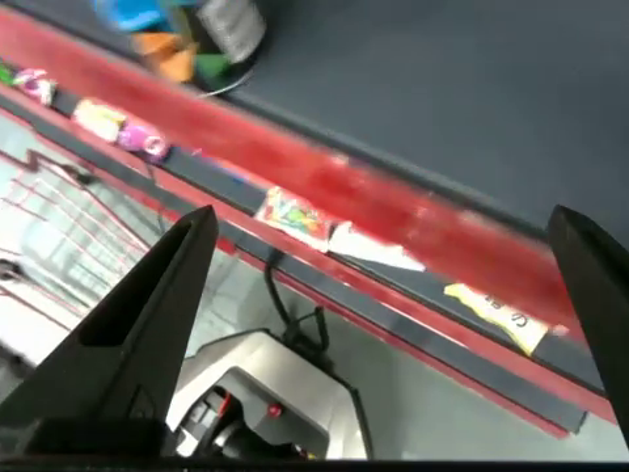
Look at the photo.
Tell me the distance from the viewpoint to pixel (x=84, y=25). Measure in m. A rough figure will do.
Looks like 0.28 m.
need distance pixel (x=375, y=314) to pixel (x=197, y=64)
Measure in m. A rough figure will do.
They're about 0.86 m apart.
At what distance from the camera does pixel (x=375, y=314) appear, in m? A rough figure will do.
1.00 m or so.
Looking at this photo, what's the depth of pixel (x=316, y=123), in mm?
Close to 211 mm.
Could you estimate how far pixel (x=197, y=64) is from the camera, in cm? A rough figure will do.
Pixel (x=197, y=64) sits about 21 cm away.
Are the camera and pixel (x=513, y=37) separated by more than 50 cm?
no
